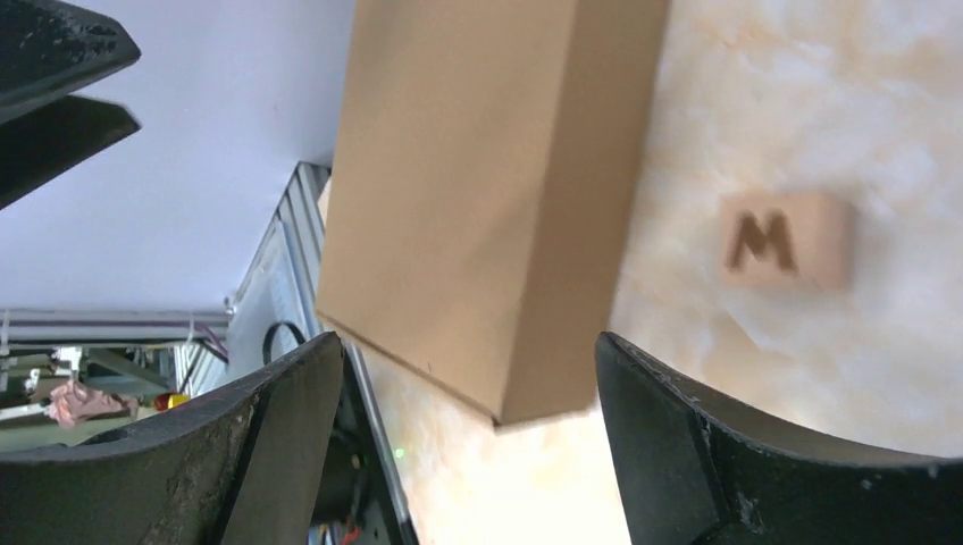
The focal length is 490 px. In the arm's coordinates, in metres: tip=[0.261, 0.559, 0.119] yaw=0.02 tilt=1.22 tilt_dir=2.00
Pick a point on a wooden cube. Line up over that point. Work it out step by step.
Wooden cube: at (787, 229)
Where the gripper would land: (630, 348)
Error right in the picture ≈ 0.073 m
Error up in the picture ≈ 0.032 m
Picture right, in the arm's axes = (cos(yaw), sin(yaw)) = (cos(0.02), sin(0.02)) = (1.000, 0.020)
Picture up, in the arm's axes = (-sin(yaw), cos(yaw)) = (-0.020, 1.000)
Move = error right * picture right + error up * picture up = 0.073 * (1.000, 0.020) + 0.032 * (-0.020, 1.000) = (0.072, 0.033) m
Target = tip + move = (0.261, 0.559) + (0.072, 0.033) = (0.333, 0.592) m
Length of the move = sqrt(0.072^2 + 0.033^2) = 0.079 m
Already lined up (within 0.02 m)? 0.079 >= 0.02, so no
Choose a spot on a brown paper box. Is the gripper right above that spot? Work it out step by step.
Brown paper box: at (500, 85)
Where the gripper would land: (630, 348)
Error right in the picture ≈ -0.014 m
Error up in the picture ≈ 0.101 m
Picture right, in the arm's axes = (cos(yaw), sin(yaw)) = (cos(0.02), sin(0.02)) = (1.000, 0.020)
Picture up, in the arm's axes = (-sin(yaw), cos(yaw)) = (-0.020, 1.000)
Move = error right * picture right + error up * picture up = -0.014 * (1.000, 0.020) + 0.101 * (-0.020, 1.000) = (-0.016, 0.101) m
Target = tip + move = (0.261, 0.559) + (-0.016, 0.101) = (0.245, 0.660) m
Length of the move = sqrt((-0.016)^2 + 0.101^2) = 0.102 m
Lined up (within 0.02 m)? 0.102 >= 0.02, so no
